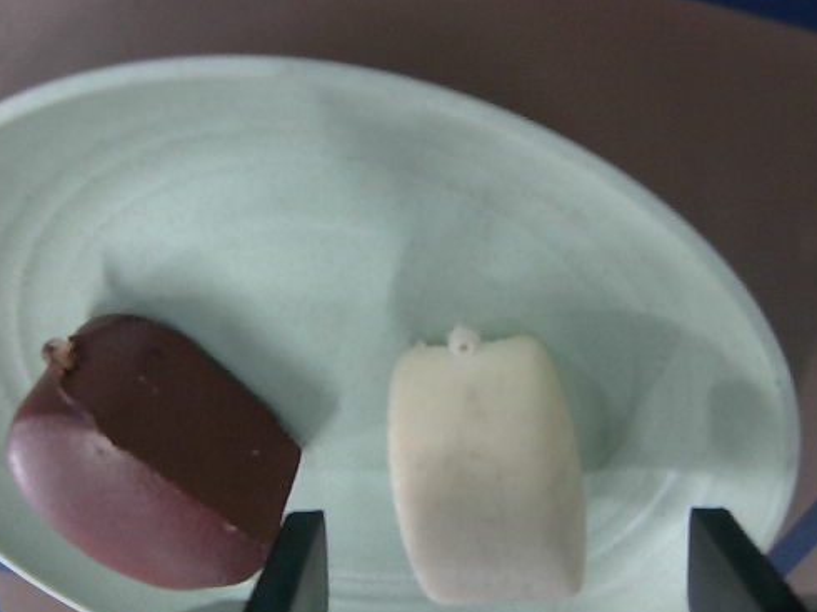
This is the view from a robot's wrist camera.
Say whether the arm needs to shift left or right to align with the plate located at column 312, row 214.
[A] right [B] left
B
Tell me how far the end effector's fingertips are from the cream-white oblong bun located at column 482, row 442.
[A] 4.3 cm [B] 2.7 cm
B
